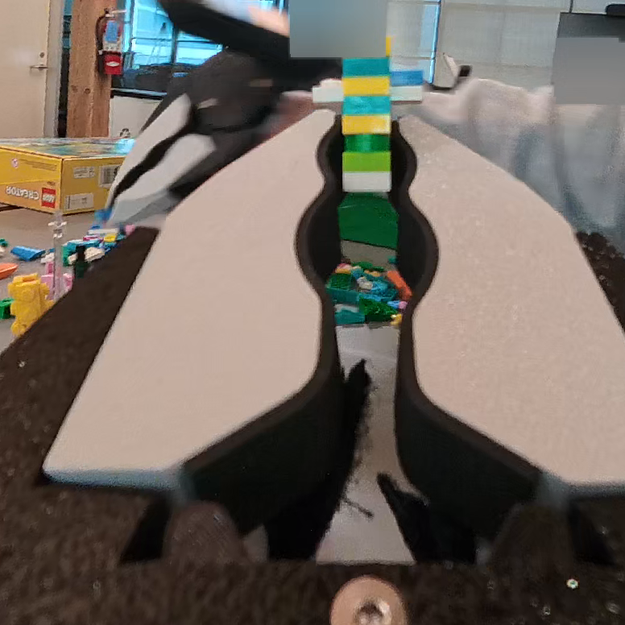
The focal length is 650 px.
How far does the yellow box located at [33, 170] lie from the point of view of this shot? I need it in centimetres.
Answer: 69.5 cm.
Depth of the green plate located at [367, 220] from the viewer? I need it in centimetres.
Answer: 67.0 cm.
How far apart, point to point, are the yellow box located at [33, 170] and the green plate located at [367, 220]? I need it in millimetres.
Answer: 358 mm.
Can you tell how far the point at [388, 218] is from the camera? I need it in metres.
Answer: 0.656 m.
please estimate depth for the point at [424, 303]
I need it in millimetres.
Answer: 83 mm.
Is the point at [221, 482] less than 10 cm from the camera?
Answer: Yes.
